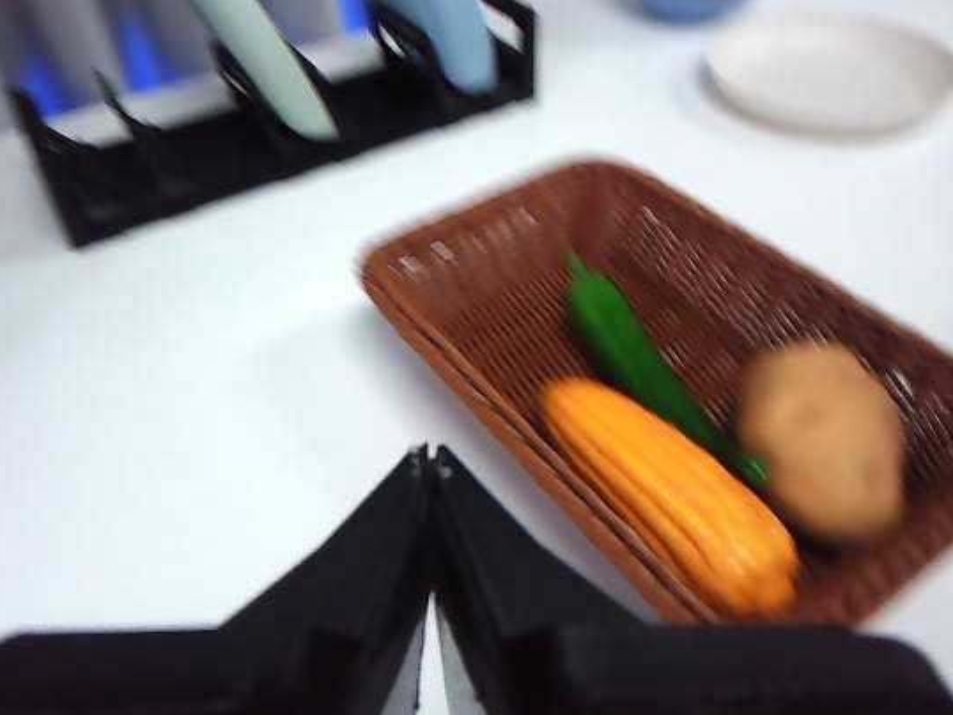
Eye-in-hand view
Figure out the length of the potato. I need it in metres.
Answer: around 0.086 meters
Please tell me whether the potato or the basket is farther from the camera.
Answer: the basket
